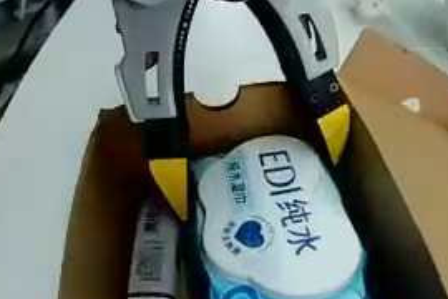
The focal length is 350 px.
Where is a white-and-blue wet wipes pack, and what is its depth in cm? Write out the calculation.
Position in the image: (282, 254)
Edges: (204, 265), (357, 236)
Apparent size = √((357 - 204)² + (265 - 236)²) = 156 px
Real size ≈ 7.4 cm
Depth = focal length · real size / apparent size = 350 · 7.4 / 156 = 16.6 cm
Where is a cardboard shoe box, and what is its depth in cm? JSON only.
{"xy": [433, 264], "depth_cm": 12.7}
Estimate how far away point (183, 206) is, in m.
0.191
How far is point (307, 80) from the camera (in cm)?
17.8
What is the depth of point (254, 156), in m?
0.207
